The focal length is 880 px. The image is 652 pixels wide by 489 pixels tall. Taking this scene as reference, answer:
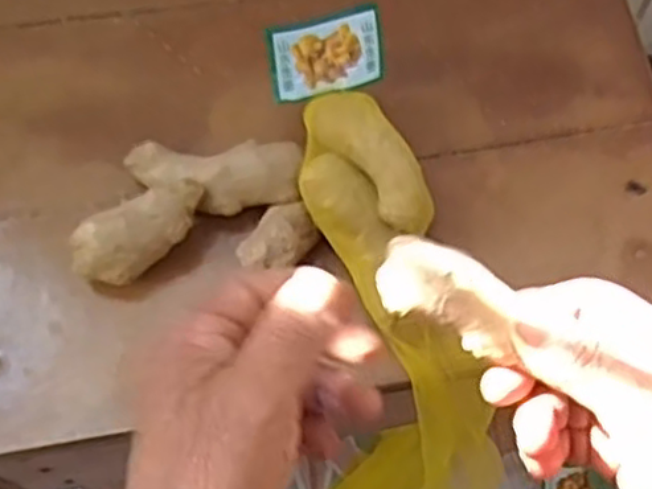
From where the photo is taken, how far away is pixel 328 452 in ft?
2.577

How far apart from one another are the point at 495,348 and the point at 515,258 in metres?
0.128

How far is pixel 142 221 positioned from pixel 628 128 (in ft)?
0.825

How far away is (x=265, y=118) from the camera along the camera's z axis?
461mm

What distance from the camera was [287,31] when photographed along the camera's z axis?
43.9 cm

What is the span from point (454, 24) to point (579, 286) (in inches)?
8.50

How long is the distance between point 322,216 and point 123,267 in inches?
3.70

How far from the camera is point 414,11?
0.492 m

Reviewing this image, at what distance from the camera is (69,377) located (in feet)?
1.371

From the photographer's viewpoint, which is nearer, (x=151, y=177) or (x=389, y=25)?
(x=151, y=177)

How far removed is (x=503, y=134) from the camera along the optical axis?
18.02 inches

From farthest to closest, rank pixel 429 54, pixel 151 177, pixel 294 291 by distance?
1. pixel 429 54
2. pixel 151 177
3. pixel 294 291

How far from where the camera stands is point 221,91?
475 mm

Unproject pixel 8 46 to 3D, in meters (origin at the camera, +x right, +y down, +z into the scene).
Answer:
(-0.167, -0.105, 0.490)

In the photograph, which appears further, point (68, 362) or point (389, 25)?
point (389, 25)

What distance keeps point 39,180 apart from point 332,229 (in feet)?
0.515

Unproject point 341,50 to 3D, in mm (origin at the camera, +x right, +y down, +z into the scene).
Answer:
(8, -94, 429)

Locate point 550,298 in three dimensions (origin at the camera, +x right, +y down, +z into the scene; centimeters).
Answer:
(8.3, 2.0, 31.7)

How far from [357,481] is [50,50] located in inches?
17.89

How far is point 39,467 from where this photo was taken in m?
0.470

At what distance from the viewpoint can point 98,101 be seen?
47.8 cm

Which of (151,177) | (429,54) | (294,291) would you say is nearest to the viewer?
(294,291)
